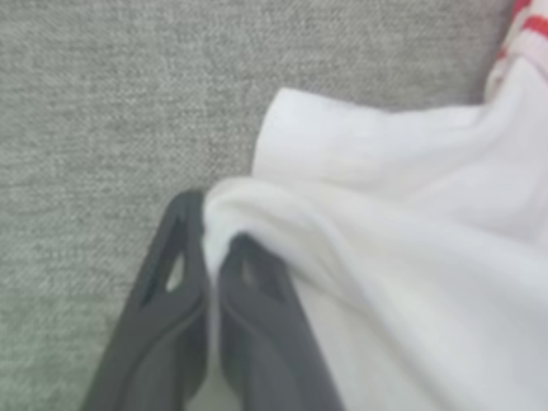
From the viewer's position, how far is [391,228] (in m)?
0.101

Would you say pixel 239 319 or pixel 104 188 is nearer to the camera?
pixel 239 319

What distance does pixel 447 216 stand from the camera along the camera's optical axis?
0.106 metres

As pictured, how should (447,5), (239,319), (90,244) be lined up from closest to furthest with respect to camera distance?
(239,319) < (90,244) < (447,5)

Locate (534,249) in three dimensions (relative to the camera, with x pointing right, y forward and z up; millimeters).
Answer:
(45, 110, -7)

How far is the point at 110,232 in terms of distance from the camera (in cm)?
10.3

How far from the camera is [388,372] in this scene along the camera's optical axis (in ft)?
0.338

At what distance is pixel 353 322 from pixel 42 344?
50 millimetres

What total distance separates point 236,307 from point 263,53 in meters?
0.055

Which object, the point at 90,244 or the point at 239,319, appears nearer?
the point at 239,319

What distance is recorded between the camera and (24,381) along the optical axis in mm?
96

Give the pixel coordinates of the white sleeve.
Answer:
[508,287]

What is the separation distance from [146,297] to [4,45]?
6.1cm

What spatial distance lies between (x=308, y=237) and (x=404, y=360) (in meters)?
0.025

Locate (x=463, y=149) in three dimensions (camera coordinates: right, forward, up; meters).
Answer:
(0.033, 0.109, 0.010)

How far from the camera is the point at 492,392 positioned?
10.1cm

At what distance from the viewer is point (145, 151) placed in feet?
0.354

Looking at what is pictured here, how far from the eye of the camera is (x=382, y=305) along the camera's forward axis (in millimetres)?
100
